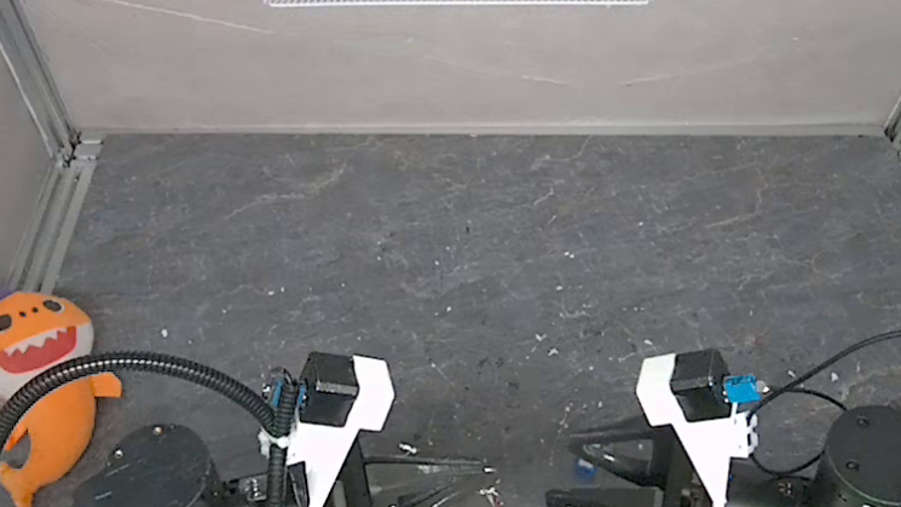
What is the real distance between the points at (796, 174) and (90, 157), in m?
0.97
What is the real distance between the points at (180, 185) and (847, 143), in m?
0.92
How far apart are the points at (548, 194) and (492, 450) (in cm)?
37.1
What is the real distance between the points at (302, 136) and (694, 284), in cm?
56.3
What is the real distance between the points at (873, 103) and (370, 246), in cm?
73.2
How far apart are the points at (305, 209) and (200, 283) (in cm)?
16.5
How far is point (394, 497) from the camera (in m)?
0.53
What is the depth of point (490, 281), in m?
1.07
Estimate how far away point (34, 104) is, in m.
1.19
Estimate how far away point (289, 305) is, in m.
1.06
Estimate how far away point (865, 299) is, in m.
1.06
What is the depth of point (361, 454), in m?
0.54
